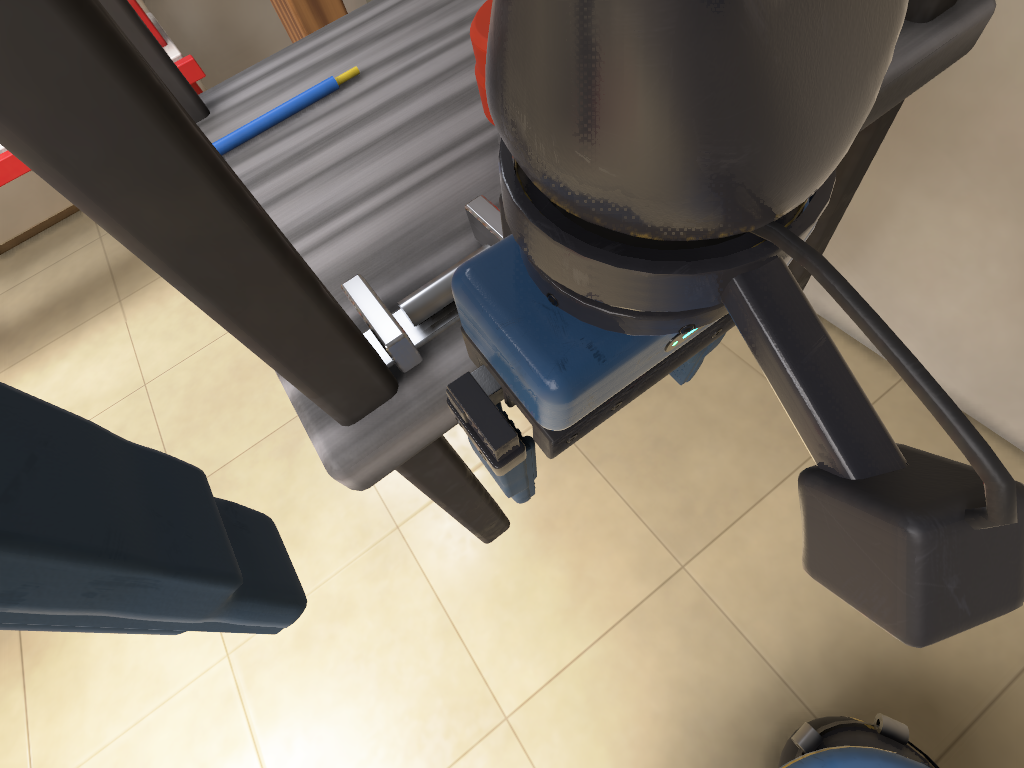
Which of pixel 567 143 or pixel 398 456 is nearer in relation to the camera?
pixel 567 143

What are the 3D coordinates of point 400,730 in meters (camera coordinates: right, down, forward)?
(-0.217, 0.673, 0.933)

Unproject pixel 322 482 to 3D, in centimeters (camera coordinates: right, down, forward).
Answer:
(-48.2, 25.1, 122.2)

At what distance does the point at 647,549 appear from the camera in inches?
39.69

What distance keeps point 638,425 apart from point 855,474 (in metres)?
1.089

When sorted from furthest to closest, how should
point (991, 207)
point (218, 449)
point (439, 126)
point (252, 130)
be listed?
point (218, 449) → point (991, 207) → point (252, 130) → point (439, 126)

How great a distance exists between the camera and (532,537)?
106.3 centimetres

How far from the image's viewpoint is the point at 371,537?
1130 mm

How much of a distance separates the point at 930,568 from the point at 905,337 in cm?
124.8

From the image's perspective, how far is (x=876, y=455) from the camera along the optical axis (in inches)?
3.30

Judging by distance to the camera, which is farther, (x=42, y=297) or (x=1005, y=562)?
(x=42, y=297)

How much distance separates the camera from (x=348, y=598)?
3.516ft

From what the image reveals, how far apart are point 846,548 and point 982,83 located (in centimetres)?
97.7

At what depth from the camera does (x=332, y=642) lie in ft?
3.391

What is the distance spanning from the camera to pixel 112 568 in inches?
2.63

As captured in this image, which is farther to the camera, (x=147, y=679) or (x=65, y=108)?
(x=147, y=679)

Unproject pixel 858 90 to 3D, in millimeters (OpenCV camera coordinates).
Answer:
(53, -45, 74)

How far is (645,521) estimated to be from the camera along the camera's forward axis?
103.6cm

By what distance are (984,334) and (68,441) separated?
1.257 metres

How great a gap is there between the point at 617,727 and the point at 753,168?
1.053 m

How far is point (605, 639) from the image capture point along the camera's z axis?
944 mm

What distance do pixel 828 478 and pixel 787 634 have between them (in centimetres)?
103.2

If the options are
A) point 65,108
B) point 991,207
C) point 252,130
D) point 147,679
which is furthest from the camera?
point 147,679
